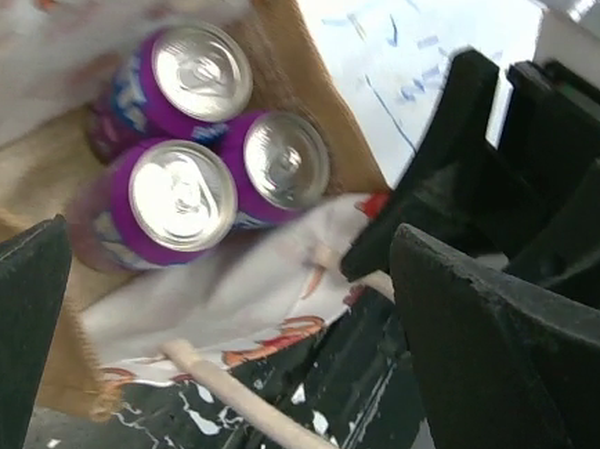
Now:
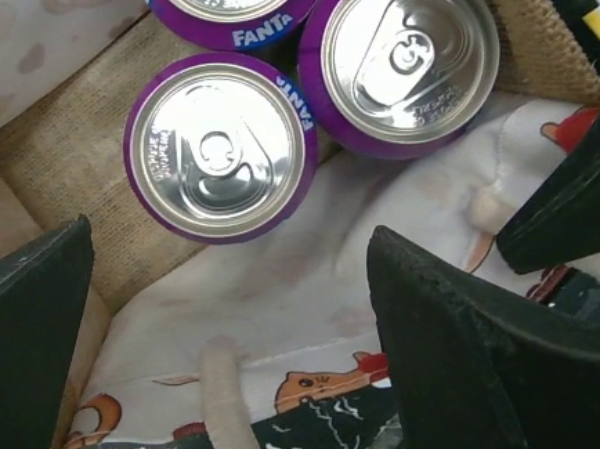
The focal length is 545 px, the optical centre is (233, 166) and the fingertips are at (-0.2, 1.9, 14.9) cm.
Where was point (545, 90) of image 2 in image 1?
[352, 187]
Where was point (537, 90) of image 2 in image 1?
[348, 187]
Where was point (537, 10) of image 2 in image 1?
[355, 143]
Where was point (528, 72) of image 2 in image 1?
[344, 178]
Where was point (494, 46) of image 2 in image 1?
[324, 164]
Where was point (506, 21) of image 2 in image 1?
[335, 149]
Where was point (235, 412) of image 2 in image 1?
[209, 363]
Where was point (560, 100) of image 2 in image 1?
[360, 193]
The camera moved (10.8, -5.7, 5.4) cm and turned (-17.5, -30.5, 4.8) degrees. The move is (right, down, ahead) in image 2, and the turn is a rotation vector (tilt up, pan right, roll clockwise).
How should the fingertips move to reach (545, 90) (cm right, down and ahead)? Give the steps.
In image 1: (352, 187)
Lens distortion: small
Corrected for the turn = (352, 187) rotated by (17.5, 30.5, -4.8) degrees = (751, -40)
Shift in x = 751 - 545 = 206 px
Pixels from centre = 751 - 233 = 518 px
Depth = (focal length * move right - pixels from centre * move ahead) / shift = (545 * 10.8 - 518 * 5.4) / 206 = (5886 - 2797.2) / 206 = 3088.8 / 206 = 15.0 cm
Right of the camera = (x - centre x) * depth / focal length = (545 - 233) * 15.0 / 545 = 8.6 cm
Down from the camera = (y - centre y) * depth / focal length = (90 - 166) * 15.0 / 545 = -2.1 cm
From the fingertips = (right, down, depth) - fingertips = (8.6, -2.1, 15.0) - (-0.2, 1.9, 14.9) = (8.8, -4.0, 0.1) cm
Between the fingers? no
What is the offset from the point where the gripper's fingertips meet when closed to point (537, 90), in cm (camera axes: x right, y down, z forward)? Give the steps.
In image 1: (348, 187)
Lens distortion: small
Corrected for the turn = (348, 187) rotated by (17.5, 30.5, -4.8) degrees = (743, -39)
Shift in x = 743 - 537 = 206 px
Pixels from centre = 743 - 233 = 510 px
Depth = (focal length * move right - pixels from centre * move ahead) / shift = (545 * 10.8 - 510 * 5.4) / 206 = (5886 - 2754) / 206 = 3132 / 206 = 15.2 cm
Right of the camera = (x - centre x) * depth / focal length = (537 - 233) * 15.2 / 545 = 8.5 cm
Down from the camera = (y - centre y) * depth / focal length = (90 - 166) * 15.2 / 545 = -2.1 cm
From the fingertips = (right, down, depth) - fingertips = (8.5, -2.1, 15.2) - (-0.2, 1.9, 14.9) = (8.7, -4.0, 0.3) cm
Between the fingers? no
